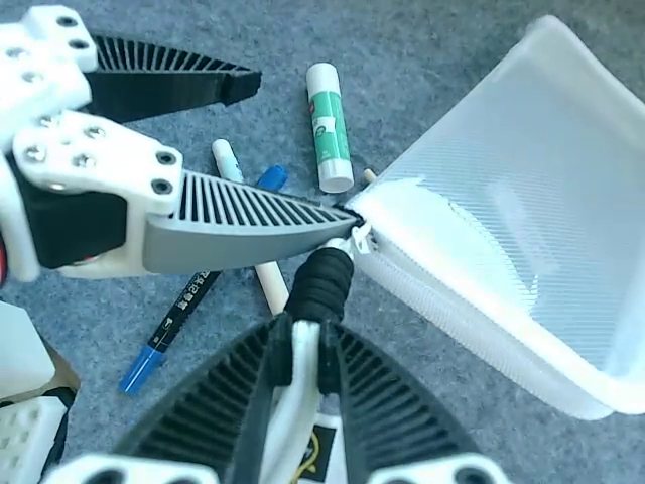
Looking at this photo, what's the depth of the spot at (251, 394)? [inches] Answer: About 3.8 in.
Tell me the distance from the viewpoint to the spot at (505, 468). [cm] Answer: About 22.1 cm.
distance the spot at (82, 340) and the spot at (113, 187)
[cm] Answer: About 16.3 cm.
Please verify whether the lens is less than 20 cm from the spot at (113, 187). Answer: Yes.
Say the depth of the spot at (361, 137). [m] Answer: About 0.287 m.
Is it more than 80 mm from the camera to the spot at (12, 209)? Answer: Yes.
